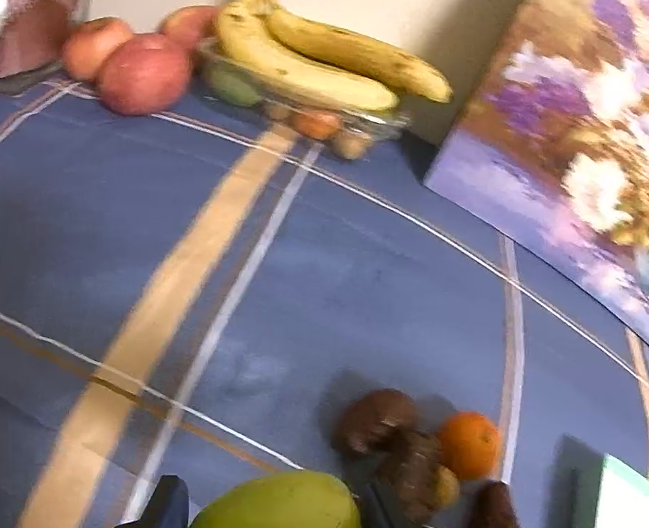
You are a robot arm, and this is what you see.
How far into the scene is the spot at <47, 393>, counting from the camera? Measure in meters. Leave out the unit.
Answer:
0.171
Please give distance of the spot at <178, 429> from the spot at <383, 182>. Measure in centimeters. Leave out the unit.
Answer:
27.1
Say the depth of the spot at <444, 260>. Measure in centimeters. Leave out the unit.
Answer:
33.8
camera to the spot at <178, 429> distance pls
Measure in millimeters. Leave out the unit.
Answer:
185
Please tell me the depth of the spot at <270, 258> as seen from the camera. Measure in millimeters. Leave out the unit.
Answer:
272
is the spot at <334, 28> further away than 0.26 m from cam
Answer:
Yes
